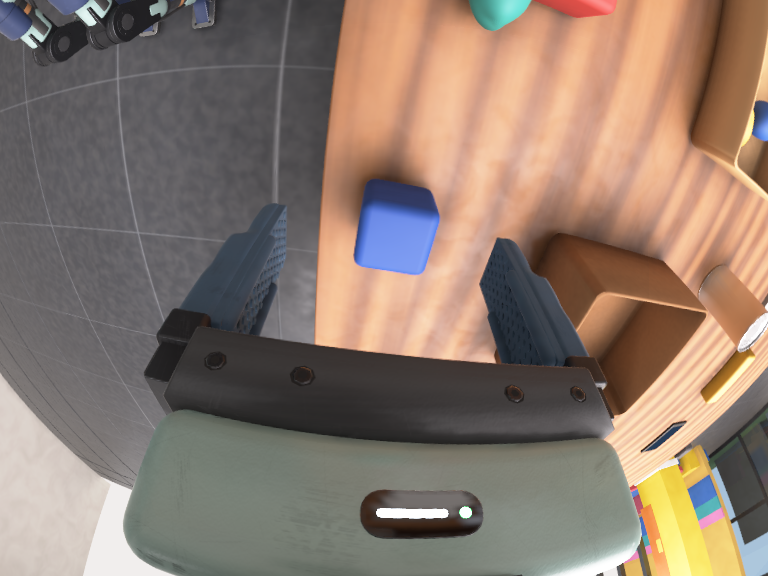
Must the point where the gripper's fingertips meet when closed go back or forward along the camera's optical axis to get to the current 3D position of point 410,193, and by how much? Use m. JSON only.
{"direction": "forward", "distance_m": 0.066}

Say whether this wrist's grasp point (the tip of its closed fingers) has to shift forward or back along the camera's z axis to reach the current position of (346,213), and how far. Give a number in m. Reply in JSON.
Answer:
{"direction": "forward", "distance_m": 0.100}

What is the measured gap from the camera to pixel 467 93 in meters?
0.196

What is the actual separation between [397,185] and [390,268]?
0.058 metres

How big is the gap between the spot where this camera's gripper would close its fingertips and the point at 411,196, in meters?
0.075

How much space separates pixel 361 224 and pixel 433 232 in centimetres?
4.5

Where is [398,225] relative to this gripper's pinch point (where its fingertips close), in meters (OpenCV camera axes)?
(0.006, -0.019, 0.051)

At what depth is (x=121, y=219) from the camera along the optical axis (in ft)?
3.372

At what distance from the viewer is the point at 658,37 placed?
0.146 meters

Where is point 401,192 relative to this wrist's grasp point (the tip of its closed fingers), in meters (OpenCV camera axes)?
(0.009, -0.044, 0.064)

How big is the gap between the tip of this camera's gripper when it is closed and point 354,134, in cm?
10.9

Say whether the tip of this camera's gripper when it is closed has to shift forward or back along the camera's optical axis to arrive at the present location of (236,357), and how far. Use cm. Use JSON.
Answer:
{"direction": "back", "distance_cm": 9.1}

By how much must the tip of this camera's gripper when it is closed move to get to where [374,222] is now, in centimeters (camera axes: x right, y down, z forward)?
(-0.8, -2.1, 5.0)

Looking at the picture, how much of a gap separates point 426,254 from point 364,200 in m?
0.053

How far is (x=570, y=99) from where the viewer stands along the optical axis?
191mm

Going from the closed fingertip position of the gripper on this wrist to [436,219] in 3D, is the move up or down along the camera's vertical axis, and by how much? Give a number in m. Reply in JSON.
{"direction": "up", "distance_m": 0.023}

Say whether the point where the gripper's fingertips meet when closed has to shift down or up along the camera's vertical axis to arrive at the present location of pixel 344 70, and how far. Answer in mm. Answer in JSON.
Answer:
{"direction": "up", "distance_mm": 122}

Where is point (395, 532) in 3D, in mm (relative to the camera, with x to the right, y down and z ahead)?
(2, 35, 39)

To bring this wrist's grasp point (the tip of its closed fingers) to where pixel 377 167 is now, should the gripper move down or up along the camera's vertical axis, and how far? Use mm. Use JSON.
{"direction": "up", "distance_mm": 67}

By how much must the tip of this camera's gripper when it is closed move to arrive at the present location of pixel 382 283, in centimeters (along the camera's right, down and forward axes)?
(-0.4, 1.5, 14.1)
